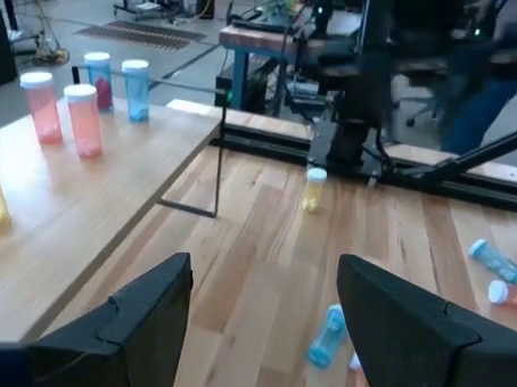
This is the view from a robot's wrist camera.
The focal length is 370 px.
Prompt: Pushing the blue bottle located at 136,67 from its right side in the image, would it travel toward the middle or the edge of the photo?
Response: the edge

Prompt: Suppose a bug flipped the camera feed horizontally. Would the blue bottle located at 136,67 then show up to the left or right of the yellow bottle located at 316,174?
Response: right

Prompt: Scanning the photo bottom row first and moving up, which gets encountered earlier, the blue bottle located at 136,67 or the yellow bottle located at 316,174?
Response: the yellow bottle

